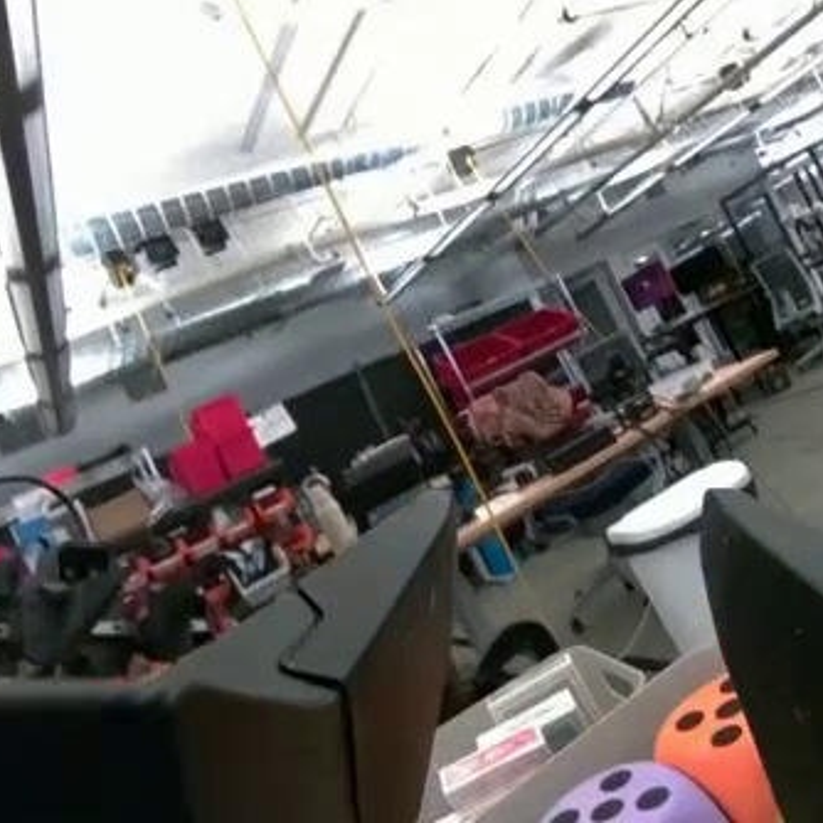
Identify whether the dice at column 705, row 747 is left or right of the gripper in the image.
right
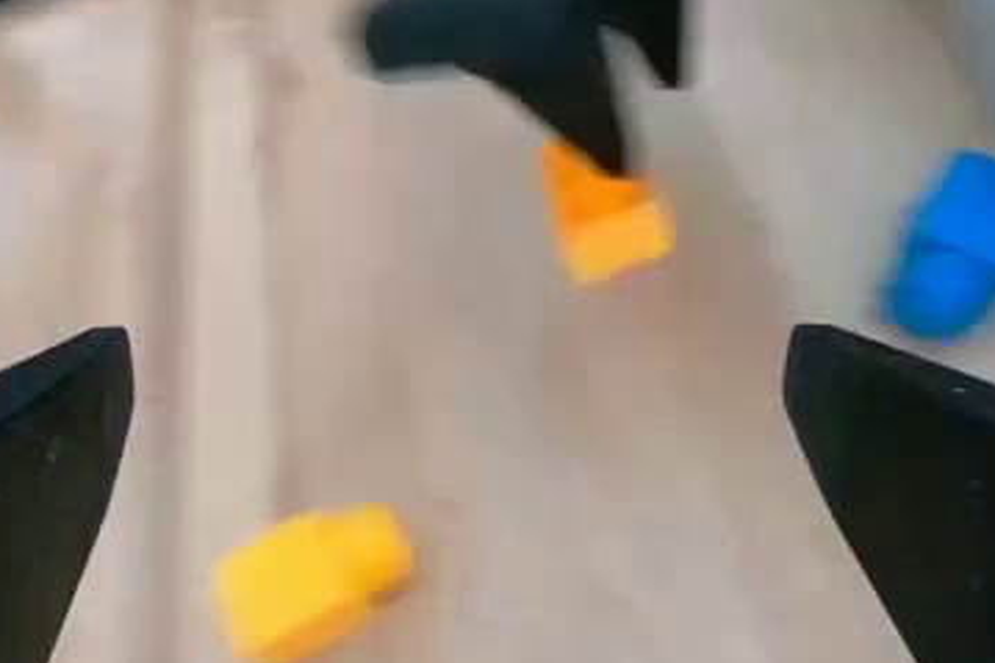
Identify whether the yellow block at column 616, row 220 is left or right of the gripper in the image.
right
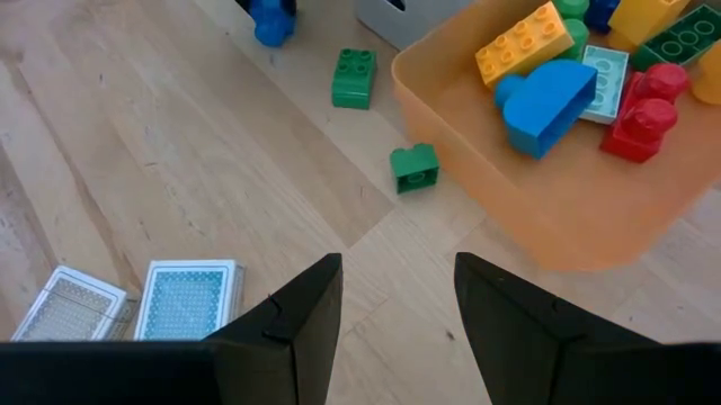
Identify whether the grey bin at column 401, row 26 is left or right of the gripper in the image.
right
